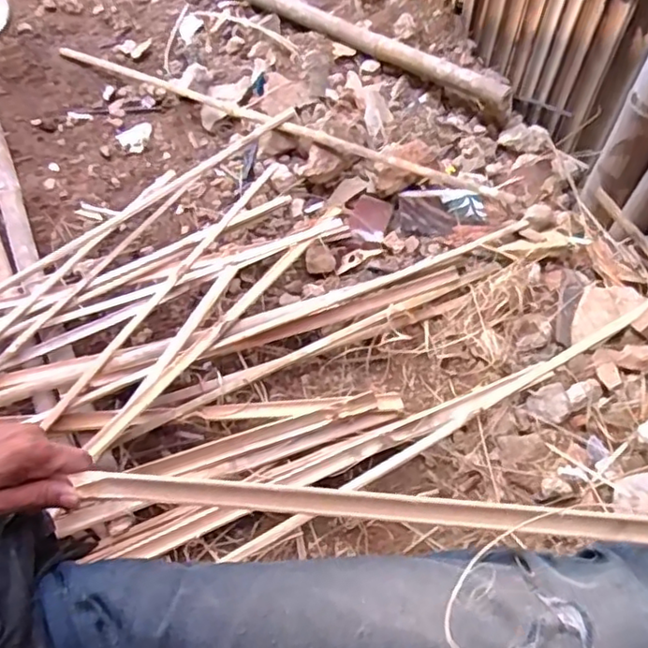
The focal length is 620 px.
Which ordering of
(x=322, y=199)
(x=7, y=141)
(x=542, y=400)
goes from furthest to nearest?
(x=7, y=141)
(x=322, y=199)
(x=542, y=400)

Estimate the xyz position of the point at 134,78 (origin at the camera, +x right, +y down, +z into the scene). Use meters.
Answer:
(-0.375, -0.482, 1.240)

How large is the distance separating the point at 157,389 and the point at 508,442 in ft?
1.567

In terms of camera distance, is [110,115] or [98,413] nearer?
[98,413]

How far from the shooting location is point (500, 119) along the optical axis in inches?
40.96

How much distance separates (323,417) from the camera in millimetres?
840

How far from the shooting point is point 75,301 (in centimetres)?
94.8

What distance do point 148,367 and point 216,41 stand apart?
2.420ft

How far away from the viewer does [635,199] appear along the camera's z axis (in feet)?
2.921

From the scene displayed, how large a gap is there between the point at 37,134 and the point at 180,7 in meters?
0.413

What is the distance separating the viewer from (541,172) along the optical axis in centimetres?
100.3

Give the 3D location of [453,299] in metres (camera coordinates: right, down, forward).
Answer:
(0.194, -0.036, 0.946)

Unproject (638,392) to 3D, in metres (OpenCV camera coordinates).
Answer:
(0.403, 0.090, 0.811)

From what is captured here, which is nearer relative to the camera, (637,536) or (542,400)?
(637,536)

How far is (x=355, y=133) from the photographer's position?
106.6cm

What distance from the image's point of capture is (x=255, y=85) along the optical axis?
45.73 inches

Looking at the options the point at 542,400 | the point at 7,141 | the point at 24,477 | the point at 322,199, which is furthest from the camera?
the point at 7,141

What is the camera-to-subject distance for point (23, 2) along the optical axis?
141.2 centimetres

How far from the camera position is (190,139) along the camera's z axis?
1.174 metres

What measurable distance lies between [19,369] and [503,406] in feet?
2.268

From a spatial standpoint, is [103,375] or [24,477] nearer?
[24,477]

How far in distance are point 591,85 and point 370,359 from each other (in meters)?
0.527

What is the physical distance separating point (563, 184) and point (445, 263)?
24.4 centimetres
